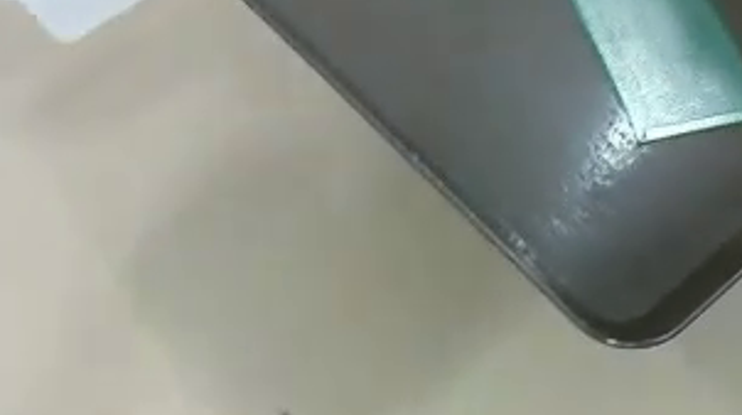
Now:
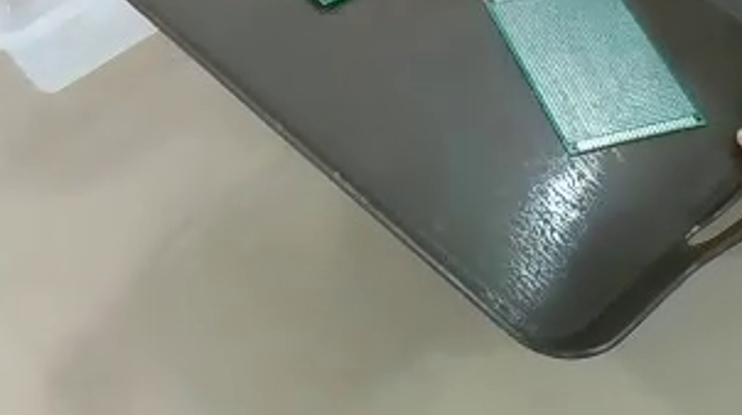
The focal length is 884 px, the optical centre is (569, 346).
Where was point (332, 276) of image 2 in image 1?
[356, 230]
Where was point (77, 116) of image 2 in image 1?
[94, 67]
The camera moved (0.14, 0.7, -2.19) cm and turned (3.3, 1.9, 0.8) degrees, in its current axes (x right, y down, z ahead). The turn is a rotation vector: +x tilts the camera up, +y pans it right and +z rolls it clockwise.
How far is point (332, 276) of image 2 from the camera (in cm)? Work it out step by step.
Match in image 1: (356, 230)
Lens distortion: small
With the camera's turn undone = (356, 230) rotated by (-3.3, -1.9, -0.8) degrees = (325, 284)
Parallax in y = 284 - 276 = 8 px, too small to triangulate
Estimated depth ≈ 62.2 cm
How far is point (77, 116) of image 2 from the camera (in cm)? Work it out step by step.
Match in image 1: (94, 67)
Lens distortion: too large to triangulate
Estimated depth ≈ 65.7 cm
